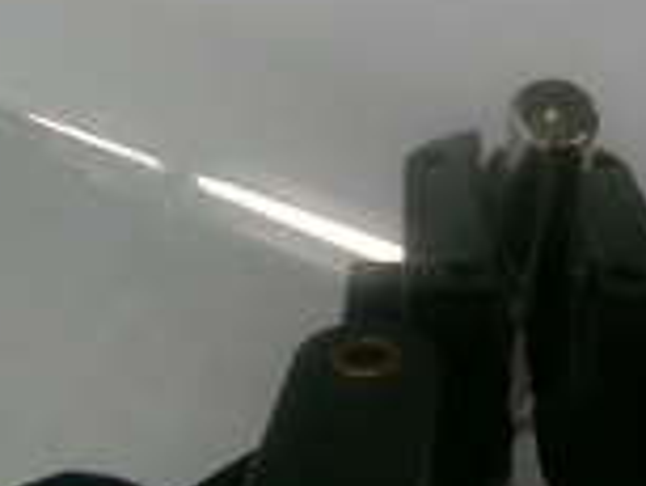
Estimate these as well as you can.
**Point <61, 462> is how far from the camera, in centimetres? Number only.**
13.1

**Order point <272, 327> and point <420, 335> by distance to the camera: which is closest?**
point <420, 335>

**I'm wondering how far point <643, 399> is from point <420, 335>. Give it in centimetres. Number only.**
2.0

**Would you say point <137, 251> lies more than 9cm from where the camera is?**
yes

